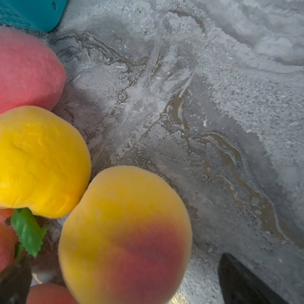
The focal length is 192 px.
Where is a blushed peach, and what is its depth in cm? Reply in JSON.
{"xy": [124, 243], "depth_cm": 8.8}
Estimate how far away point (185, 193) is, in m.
0.15
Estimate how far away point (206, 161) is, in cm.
15.0
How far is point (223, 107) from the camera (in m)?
0.15
